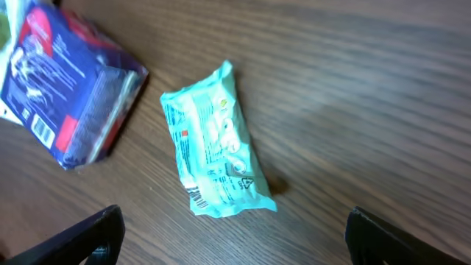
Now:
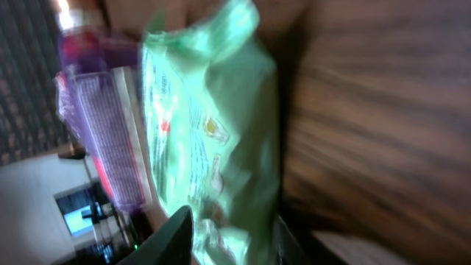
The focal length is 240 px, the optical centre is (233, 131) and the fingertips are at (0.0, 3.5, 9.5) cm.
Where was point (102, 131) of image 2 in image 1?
[97, 104]
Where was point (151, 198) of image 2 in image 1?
[90, 161]
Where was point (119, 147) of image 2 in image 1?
[99, 119]
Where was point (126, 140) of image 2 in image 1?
[106, 115]
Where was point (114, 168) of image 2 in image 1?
[84, 132]
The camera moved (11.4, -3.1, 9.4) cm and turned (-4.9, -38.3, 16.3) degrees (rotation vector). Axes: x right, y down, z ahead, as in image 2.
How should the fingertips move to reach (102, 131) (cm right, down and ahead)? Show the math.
In image 1: (97, 104)
Lens distortion: small
Without the rotation = (97, 104) rotated by (4.9, 38.3, -16.3) degrees = (263, 100)
Shift in x = 263 − 102 = 161 px
Pixels from centre = 263 − 233 = 30 px
Depth = (focal length × move right − pixels from centre × move ahead) ÷ shift = (240 × 11.4 − 30 × 9.4) ÷ 161 = (2736 − 282) ÷ 161 = 2454 ÷ 161 = 15.2 cm
Right of the camera = (x − centre x) × depth ÷ focal length = (102 − 233) × 15.2 ÷ 240 = -8.3 cm
Down from the camera = (y − centre y) × depth ÷ focal length = (131 − 131) × 15.2 ÷ 240 = 0.0 cm
Offset = (right, down, depth) − fingertips = (-8.3, 0.0, 15.2) − (0.0, 3.5, 9.5) = (-8.3, -3.5, 5.7) cm
Between the fingers? no
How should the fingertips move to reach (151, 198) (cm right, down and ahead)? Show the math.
In image 1: (90, 161)
Lens distortion: small
Without the rotation = (90, 161) rotated by (4.9, 38.3, -16.3) degrees = (272, 150)
Shift in x = 272 − 151 = 121 px
Pixels from centre = 272 − 233 = 39 px
Depth = (focal length × move right − pixels from centre × move ahead) ÷ shift = (240 × 11.4 − 39 × 9.4) ÷ 121 = (2736 − 366.6) ÷ 121 = 2369.4 ÷ 121 = 19.6 cm
Right of the camera = (x − centre x) × depth ÷ focal length = (151 − 233) × 19.6 ÷ 240 = -6.7 cm
Down from the camera = (y − centre y) × depth ÷ focal length = (198 − 131) × 19.6 ÷ 240 = 5.5 cm
Offset = (right, down, depth) − fingertips = (-6.7, 5.5, 19.6) − (0.0, 3.5, 9.5) = (-6.7, 2.0, 10.1) cm
Between the fingers? no
